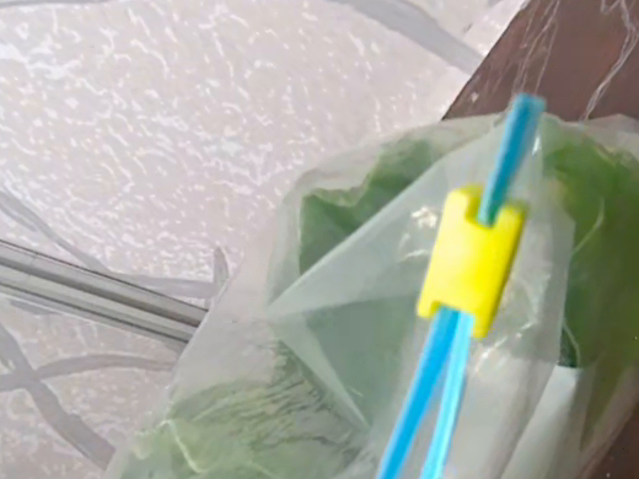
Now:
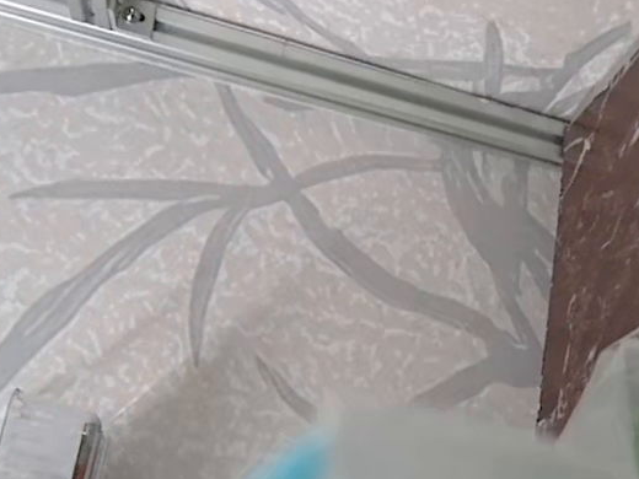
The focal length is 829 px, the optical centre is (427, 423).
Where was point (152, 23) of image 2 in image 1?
out of view
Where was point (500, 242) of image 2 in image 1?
hidden
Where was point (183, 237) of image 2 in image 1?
out of view
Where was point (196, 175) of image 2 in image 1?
out of view
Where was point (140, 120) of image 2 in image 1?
out of view
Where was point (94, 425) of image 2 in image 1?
out of view
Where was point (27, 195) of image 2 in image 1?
out of view
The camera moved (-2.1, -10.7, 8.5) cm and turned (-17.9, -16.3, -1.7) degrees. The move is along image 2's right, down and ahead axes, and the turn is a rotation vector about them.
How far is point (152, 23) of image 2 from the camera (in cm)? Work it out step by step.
In image 1: out of view, so can't triangulate
Depth ≈ 66.3 cm
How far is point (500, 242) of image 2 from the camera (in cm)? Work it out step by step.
In image 1: hidden, so can't triangulate
Depth ≈ 74.7 cm
